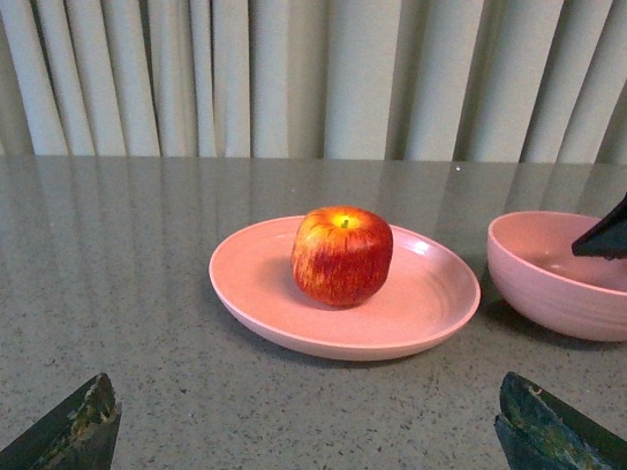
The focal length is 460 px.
Which side edge, right or left, could the bowl at (572, 294) reach with the shorter sideways trip?
right
From the wrist camera's view, which side of the apple faces away from the gripper: left or right?
right
